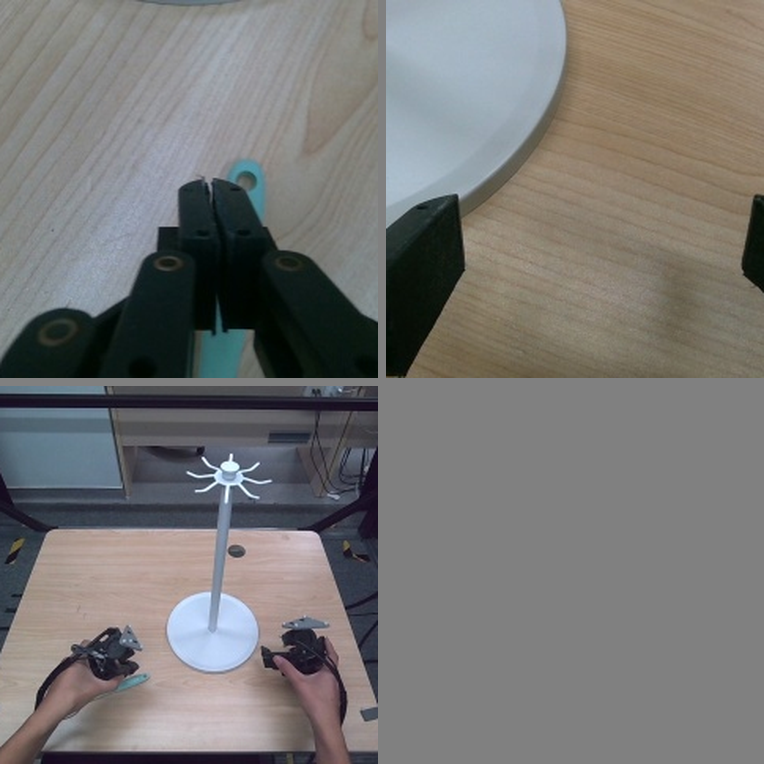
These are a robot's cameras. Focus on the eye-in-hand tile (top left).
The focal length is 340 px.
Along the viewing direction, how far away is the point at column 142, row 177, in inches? 5.3 in
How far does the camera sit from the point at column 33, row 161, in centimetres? 13.5 cm
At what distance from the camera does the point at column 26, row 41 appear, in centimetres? 14.3 cm
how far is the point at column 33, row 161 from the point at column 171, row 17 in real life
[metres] 0.083 m
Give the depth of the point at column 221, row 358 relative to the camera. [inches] 4.4 in
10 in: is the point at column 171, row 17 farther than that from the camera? no
